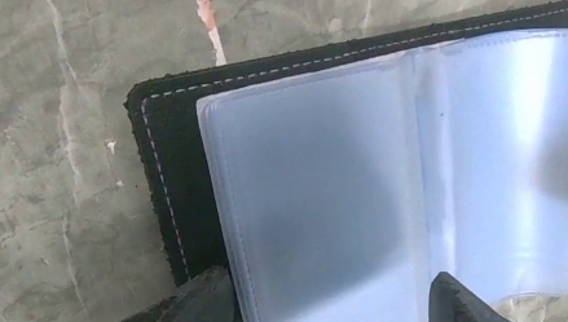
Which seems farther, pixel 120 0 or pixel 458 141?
pixel 458 141

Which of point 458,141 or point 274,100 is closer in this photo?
point 274,100

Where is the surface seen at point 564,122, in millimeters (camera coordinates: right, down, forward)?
(89, -13, 170)

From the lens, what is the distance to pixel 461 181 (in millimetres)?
171

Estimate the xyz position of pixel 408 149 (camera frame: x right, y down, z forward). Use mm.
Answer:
(36, -3, 161)

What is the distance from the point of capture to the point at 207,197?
5.89 inches

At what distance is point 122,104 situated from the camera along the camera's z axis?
5.44 inches

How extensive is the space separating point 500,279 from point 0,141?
15.5 cm

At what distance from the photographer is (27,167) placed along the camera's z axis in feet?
0.437

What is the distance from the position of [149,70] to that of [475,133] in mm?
96

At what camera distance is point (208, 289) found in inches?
4.88

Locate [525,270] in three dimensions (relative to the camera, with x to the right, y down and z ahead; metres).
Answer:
(0.086, 0.039, 0.187)

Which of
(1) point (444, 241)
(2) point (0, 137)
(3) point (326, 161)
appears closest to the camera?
(2) point (0, 137)

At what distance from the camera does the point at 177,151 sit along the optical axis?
0.475 ft

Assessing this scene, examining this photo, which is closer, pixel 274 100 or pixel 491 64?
pixel 274 100

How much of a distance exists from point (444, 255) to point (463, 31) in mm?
70

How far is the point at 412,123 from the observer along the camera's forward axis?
0.160 meters

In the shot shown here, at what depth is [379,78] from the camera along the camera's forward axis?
15.3 cm

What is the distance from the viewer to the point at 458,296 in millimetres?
111

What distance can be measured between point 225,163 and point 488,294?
108 millimetres

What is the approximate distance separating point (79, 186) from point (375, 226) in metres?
0.079

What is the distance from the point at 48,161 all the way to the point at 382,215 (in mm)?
88

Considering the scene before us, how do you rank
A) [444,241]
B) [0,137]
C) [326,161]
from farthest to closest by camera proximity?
[444,241] > [326,161] > [0,137]
